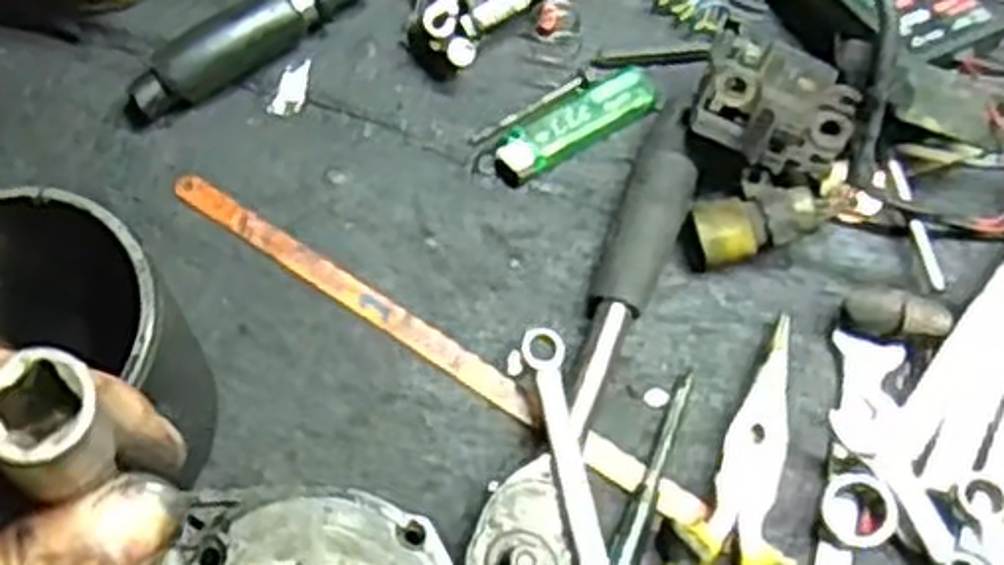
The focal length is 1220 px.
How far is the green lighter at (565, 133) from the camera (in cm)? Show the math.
Edges: (495, 168), (652, 80)
Actual size ~ 8.3 cm
Apparent size = sqrt((652 - 495)**2 + (168 - 80)**2) = 180 px
Distance = focal length * actual size / apparent size = 1220 * 8.3 / 180 = 56.3 cm
